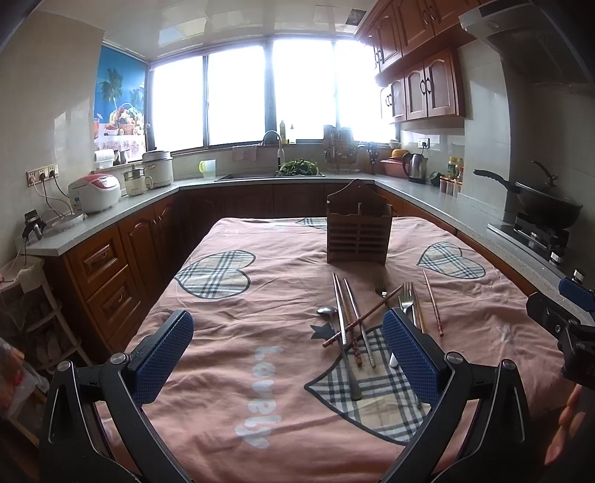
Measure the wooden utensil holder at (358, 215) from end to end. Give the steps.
Real size: about 19.1 cm
Edge pixels: (357, 261), (360, 180)
Size in the image = sqrt((360 - 357)^2 + (261 - 180)^2) = 81 px
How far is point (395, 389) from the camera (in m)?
0.215
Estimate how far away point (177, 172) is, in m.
2.062
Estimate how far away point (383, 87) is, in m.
1.604
